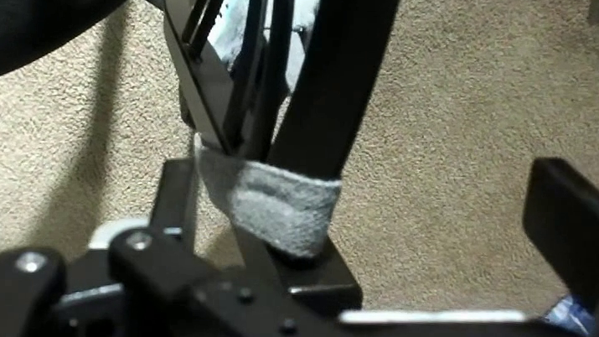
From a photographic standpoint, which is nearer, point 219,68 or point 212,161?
point 212,161

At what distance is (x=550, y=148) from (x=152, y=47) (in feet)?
2.521

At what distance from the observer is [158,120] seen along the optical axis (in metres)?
1.097

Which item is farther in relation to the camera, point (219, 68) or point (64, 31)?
point (64, 31)

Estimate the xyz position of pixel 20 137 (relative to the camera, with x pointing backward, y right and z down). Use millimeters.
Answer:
(-1080, -508, -55)

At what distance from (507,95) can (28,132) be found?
34.47 inches

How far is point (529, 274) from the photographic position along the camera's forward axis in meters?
1.336

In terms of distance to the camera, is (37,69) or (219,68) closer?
(219,68)

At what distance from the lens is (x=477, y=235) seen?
128.4cm

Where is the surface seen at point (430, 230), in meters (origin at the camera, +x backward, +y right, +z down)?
(-1.269, 0.259, 0.123)

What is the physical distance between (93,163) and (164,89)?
199mm

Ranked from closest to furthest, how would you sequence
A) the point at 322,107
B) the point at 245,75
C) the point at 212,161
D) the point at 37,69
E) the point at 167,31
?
the point at 322,107, the point at 212,161, the point at 245,75, the point at 167,31, the point at 37,69

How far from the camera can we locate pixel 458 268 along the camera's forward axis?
51.82 inches

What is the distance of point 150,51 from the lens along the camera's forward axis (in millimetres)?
1042

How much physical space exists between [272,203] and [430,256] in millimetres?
1139

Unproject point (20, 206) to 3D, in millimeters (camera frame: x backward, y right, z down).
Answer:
(-1137, -530, 73)

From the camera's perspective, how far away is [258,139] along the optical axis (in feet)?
0.807

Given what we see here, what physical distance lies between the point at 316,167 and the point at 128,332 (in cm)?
9.0

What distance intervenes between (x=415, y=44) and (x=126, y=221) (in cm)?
63.3

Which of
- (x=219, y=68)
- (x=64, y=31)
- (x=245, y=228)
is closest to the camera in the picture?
(x=245, y=228)

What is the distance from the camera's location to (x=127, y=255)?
11.0 cm

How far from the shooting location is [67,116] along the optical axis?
42.30 inches

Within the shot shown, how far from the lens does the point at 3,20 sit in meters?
0.538
